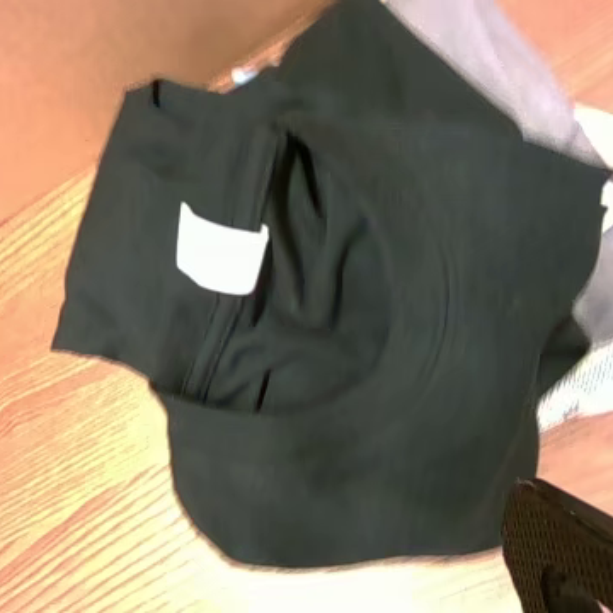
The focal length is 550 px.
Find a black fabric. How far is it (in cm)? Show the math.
Location: (348, 382)
Opposite edges: (90, 197), (555, 377)
Size in the image = sqrt((555 - 90)^2 + (377 - 197)^2) = 499 px
Physical size ≈ 24.4 cm
Distance from the camera = focal length * physical size / size in the image = 550 * 24.4 / 499 = 26.9 cm
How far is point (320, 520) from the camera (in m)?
0.249
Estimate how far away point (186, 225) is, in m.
0.267
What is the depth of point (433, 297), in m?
0.255
